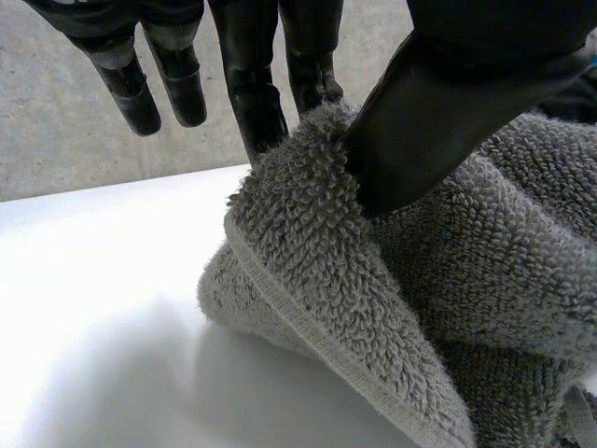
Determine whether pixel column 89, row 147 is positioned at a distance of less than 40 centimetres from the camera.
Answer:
no
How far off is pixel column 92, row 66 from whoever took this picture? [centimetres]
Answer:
56.4 centimetres
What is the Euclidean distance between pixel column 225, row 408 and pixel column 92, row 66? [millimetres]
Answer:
564 millimetres
